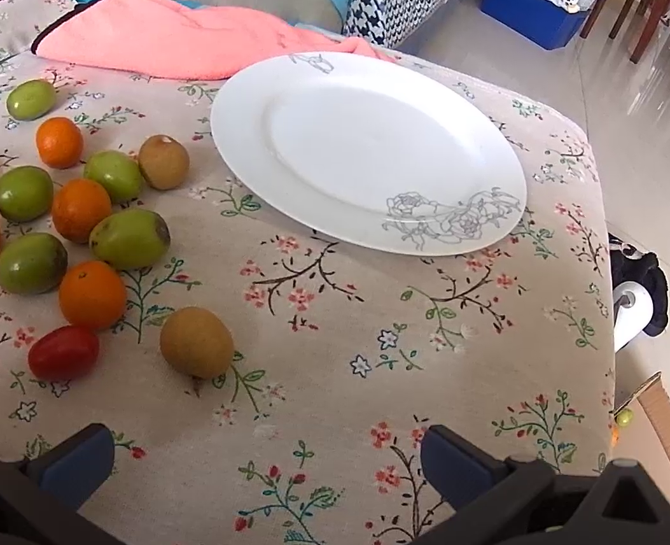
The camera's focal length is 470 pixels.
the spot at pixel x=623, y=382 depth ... 66.4 cm
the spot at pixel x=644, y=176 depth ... 112.2 cm
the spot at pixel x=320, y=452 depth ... 18.2 cm
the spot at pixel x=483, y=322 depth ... 24.0 cm
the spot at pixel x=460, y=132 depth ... 33.4 cm
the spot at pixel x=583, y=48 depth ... 170.4 cm
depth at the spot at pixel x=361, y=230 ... 24.0 cm
